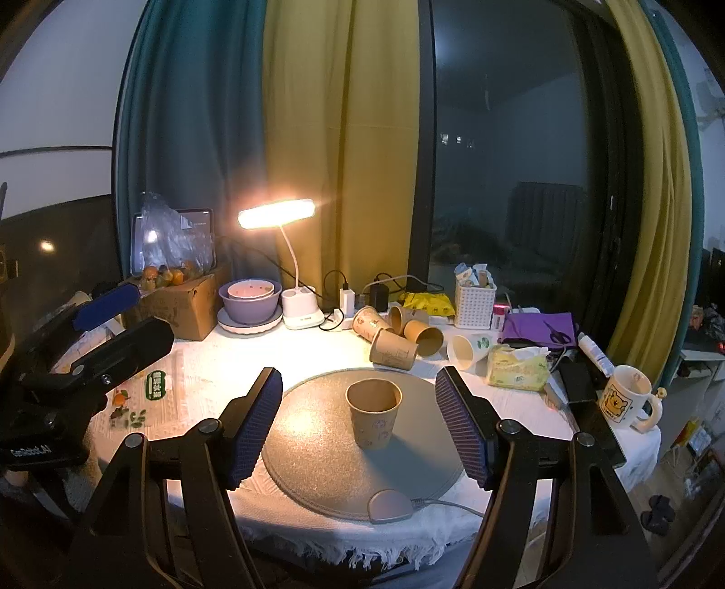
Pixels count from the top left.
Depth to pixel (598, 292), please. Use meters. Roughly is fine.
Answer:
roughly 0.84 meters
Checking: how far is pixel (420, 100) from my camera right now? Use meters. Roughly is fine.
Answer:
roughly 0.62 meters
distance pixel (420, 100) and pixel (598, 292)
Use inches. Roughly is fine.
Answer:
roughly 39 inches
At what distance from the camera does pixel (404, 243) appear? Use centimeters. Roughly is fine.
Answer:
roughly 71 centimeters
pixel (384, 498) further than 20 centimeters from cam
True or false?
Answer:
true
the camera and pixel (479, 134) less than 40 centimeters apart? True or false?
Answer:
false
